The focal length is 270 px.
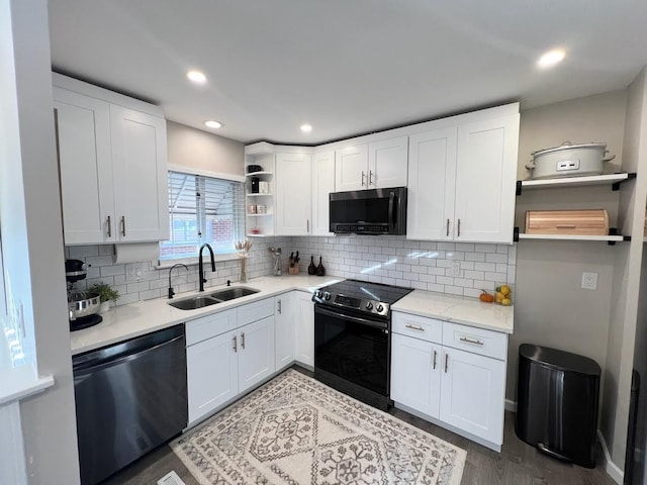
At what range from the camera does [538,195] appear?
7.04ft

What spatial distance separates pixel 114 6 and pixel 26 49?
0.47 metres

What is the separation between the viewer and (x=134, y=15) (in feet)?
3.92

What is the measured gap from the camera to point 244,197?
3.17 m

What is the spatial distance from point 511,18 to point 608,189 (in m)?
1.51

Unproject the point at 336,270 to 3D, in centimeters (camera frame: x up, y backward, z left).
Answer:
(-35, -339, -16)

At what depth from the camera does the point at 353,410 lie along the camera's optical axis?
7.62ft

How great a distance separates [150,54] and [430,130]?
80.5 inches

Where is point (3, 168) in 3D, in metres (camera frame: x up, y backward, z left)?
(0.34, -1.24, 1.45)

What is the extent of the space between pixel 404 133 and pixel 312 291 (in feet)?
5.69

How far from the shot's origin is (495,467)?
1796mm

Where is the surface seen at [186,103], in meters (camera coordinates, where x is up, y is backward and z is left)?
(1.07, -2.09, 1.05)

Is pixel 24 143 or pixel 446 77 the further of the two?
pixel 446 77

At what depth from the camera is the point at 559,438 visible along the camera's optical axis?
6.03ft

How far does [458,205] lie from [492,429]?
1635 millimetres

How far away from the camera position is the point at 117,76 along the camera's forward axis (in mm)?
1709

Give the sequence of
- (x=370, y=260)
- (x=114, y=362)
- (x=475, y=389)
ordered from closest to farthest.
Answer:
(x=114, y=362) → (x=475, y=389) → (x=370, y=260)

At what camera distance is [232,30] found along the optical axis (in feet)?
4.26

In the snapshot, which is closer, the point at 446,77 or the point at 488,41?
the point at 488,41

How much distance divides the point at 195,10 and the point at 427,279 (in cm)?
260

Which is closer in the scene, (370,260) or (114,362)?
(114,362)

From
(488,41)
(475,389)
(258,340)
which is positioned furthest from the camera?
(258,340)

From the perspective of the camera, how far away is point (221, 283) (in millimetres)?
2918
